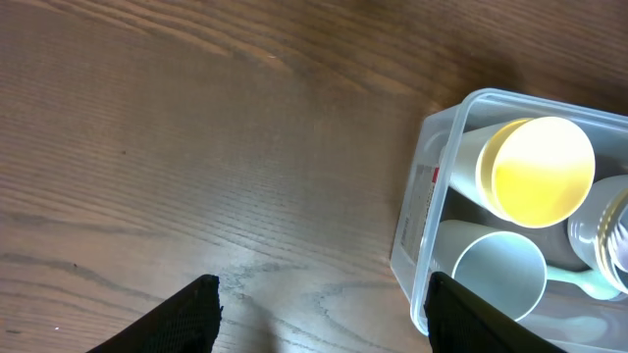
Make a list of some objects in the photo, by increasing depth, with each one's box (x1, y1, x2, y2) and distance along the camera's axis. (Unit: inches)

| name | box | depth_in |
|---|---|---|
| yellow cup | [479, 117, 595, 228] | 9.2 |
| white cup | [450, 119, 530, 221] | 9.8 |
| white cup | [431, 221, 547, 321] | 10.7 |
| mint green spoon | [548, 266, 620, 300] | 13.2 |
| clear plastic bin | [391, 89, 628, 352] | 13.9 |

